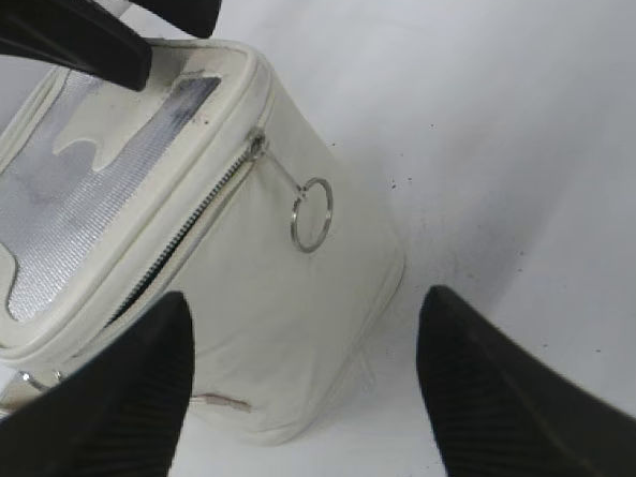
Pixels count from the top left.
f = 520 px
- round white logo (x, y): not in view
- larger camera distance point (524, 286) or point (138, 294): point (524, 286)
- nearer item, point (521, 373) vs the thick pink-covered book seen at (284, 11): thick pink-covered book not found
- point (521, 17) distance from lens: 36 centimeters
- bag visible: Y
